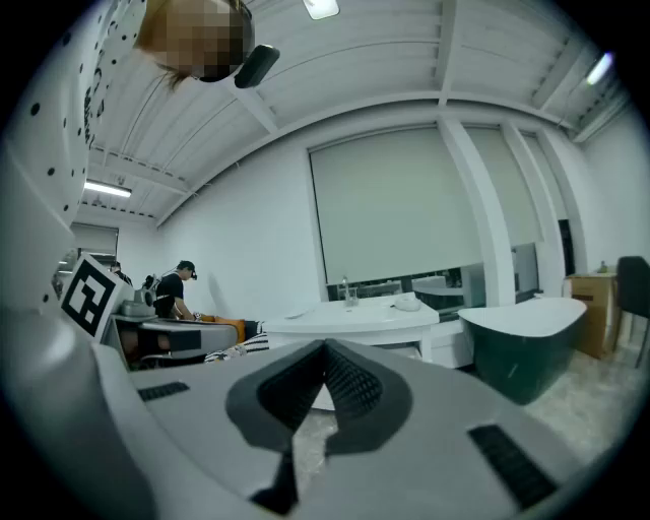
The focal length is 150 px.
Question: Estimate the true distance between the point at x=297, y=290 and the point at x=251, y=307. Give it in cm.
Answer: 57

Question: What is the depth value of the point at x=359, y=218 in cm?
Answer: 134

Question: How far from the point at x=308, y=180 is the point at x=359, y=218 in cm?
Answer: 63

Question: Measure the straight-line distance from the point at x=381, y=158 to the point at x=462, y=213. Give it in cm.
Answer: 92

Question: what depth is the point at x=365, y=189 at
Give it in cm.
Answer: 133

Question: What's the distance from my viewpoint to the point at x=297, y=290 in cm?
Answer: 130

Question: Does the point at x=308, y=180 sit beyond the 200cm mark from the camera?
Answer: No.

